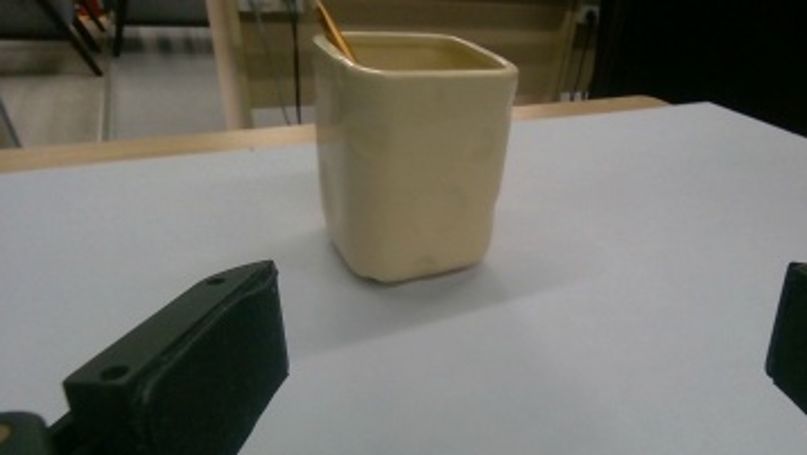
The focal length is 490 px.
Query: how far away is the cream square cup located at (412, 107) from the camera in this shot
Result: ~20.6 centimeters.
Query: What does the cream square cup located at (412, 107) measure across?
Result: ~9.5 centimeters.
